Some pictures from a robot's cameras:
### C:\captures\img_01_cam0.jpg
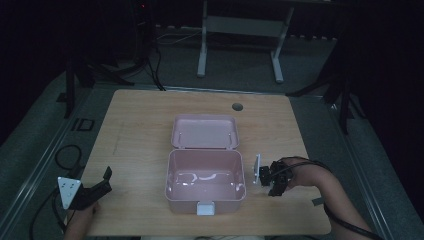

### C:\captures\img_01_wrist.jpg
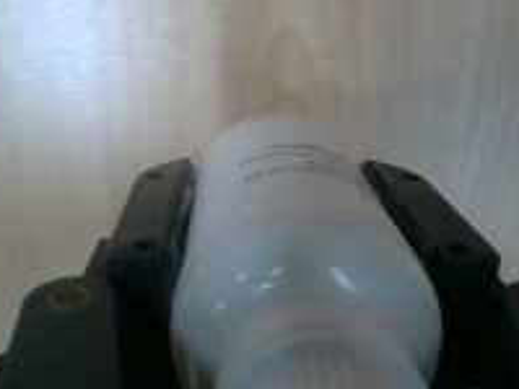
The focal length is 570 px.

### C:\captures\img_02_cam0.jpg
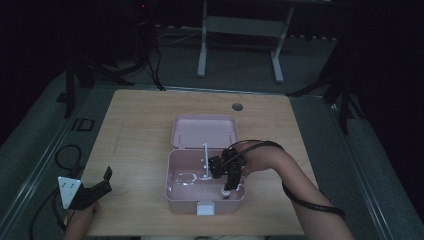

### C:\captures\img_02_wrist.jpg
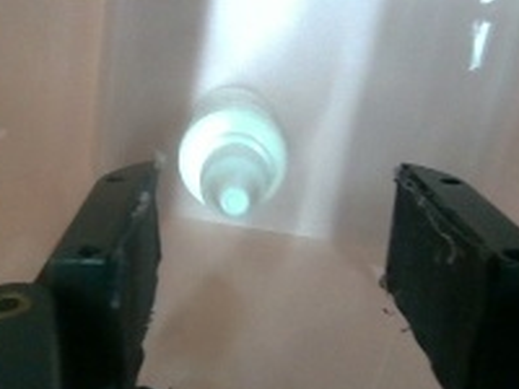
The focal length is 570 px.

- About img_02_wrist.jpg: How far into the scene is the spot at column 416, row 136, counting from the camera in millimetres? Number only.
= 207
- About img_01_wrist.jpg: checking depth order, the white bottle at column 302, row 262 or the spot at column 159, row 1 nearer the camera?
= white bottle at column 302, row 262
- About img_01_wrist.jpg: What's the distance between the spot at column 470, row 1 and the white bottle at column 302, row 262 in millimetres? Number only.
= 89
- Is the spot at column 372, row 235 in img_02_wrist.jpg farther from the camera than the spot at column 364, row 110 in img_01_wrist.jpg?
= yep
